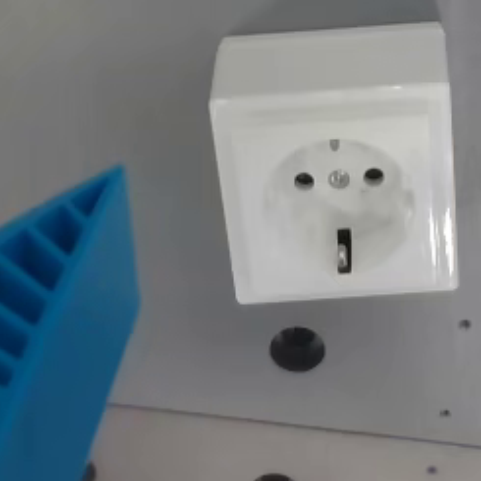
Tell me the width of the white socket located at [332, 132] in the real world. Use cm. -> Probably around 6 cm.
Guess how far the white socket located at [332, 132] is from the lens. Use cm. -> It's 30 cm away.
